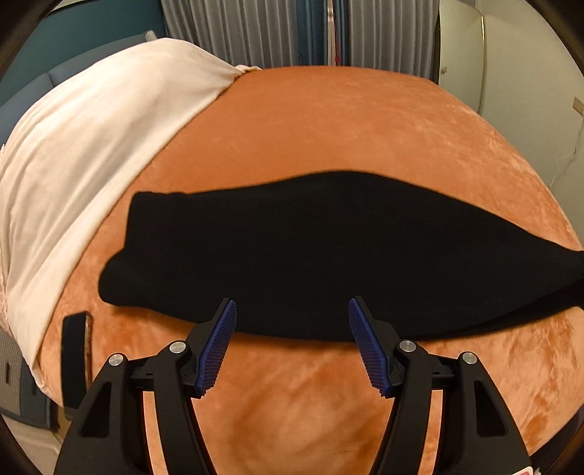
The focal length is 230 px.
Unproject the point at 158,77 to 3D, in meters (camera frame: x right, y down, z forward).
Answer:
(-0.444, -0.569, 0.509)

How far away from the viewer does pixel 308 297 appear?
8.55 inches

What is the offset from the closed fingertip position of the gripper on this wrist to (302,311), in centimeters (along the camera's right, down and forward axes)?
(1.2, 2.6, 8.0)

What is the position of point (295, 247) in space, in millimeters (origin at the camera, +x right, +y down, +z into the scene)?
(5, 0, 242)

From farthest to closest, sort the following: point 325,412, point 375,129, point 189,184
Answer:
point 375,129 → point 189,184 → point 325,412

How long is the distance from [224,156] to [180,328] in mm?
345

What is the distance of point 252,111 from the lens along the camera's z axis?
58.8 centimetres

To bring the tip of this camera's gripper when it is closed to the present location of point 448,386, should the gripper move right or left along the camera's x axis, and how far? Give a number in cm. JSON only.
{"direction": "right", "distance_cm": 6.2}

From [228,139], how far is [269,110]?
0.20 metres

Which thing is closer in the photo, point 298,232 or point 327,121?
point 298,232

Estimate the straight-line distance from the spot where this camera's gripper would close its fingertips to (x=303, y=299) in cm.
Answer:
8.9

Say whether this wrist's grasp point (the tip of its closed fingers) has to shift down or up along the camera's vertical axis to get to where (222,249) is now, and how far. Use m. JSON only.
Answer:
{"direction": "up", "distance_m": 0.032}

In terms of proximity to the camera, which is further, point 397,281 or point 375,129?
point 375,129

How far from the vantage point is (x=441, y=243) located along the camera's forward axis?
24.3cm

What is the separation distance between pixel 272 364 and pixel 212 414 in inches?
3.03

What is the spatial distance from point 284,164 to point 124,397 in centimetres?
39.4

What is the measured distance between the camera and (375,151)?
0.40 meters

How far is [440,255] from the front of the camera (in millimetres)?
236

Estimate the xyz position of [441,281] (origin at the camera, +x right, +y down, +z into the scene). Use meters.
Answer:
(0.174, 0.040, 0.220)

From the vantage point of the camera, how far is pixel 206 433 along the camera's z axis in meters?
0.14

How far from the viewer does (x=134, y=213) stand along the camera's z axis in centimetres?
28.7

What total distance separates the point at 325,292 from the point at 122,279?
24.2 centimetres

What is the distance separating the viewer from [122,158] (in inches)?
17.83

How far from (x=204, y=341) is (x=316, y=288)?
0.15 metres

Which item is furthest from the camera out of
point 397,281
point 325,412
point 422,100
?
point 422,100

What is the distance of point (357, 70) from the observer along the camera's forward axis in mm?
1038

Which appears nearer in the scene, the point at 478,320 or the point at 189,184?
the point at 478,320
